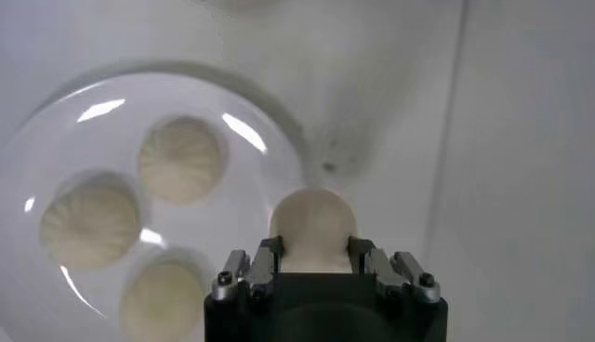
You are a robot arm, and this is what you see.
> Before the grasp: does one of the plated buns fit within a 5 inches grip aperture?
Yes.
